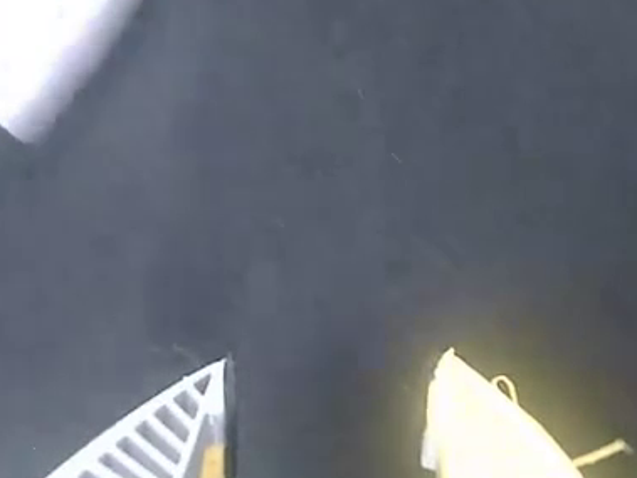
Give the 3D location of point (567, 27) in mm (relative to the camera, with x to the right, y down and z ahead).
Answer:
(60, -51, 189)

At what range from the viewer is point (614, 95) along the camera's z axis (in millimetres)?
186

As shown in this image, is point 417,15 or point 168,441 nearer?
point 168,441

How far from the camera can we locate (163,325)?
0.168 metres

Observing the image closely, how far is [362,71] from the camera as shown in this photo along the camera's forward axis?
18.3 cm

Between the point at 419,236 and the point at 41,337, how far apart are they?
0.087 meters

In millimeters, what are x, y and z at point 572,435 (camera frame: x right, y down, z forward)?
(57, 44, 169)

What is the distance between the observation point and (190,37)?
18.1 cm

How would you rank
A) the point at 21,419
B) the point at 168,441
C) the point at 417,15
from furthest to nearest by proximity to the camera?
the point at 417,15
the point at 21,419
the point at 168,441

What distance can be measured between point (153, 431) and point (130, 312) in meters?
0.065

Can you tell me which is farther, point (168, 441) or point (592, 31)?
point (592, 31)

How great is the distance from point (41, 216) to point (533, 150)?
0.114 m

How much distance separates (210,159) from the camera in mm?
176

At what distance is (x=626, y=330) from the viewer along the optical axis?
0.175 m

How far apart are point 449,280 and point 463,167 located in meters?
0.027

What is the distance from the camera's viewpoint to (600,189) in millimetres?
181

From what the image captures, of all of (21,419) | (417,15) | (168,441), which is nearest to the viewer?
(168,441)

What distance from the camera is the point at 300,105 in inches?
7.09

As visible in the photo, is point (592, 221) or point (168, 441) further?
point (592, 221)

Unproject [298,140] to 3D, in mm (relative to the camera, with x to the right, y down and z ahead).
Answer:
(-5, -23, 178)

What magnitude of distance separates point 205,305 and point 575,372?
0.085m

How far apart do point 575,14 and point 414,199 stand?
0.062m

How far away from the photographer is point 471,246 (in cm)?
17.6
